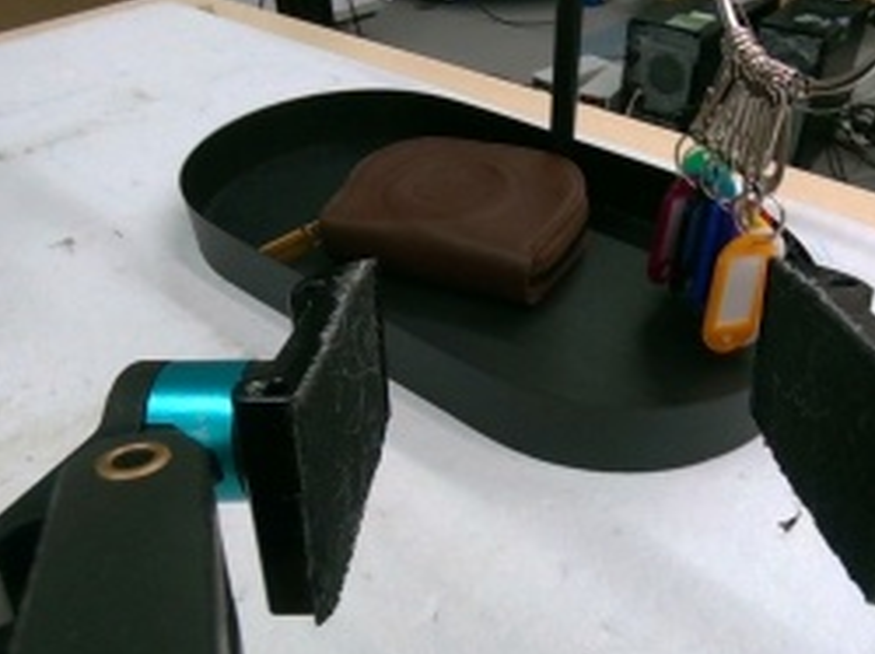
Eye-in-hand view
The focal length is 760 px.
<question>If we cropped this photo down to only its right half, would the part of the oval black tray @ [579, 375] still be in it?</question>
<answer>yes</answer>
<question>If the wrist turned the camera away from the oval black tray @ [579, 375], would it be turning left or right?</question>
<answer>left</answer>
